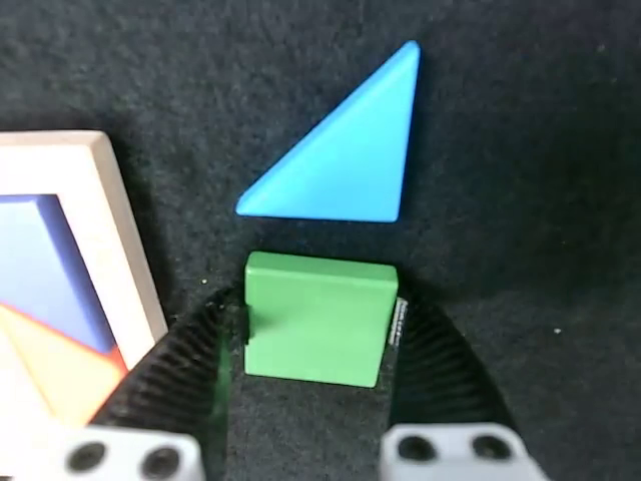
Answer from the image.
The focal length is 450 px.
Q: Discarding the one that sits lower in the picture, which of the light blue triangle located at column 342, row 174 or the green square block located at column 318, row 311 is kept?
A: The light blue triangle
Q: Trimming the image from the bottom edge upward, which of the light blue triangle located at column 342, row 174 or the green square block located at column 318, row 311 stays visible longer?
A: The light blue triangle
